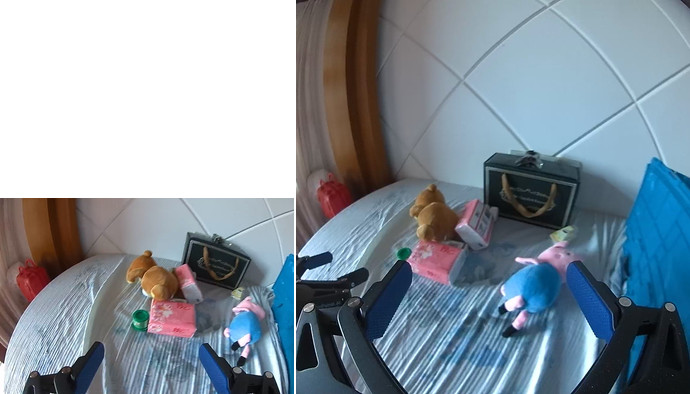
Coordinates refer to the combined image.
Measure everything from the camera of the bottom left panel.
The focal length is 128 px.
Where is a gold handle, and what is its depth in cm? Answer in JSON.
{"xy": [207, 263], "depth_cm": 41.5}
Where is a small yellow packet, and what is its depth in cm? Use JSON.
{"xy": [238, 292], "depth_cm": 42.2}
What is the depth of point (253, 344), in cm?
28.8
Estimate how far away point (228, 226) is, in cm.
41.3
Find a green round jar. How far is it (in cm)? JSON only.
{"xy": [140, 320], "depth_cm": 28.0}
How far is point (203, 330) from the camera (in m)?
0.323
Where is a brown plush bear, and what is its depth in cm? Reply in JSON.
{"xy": [152, 280], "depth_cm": 31.3}
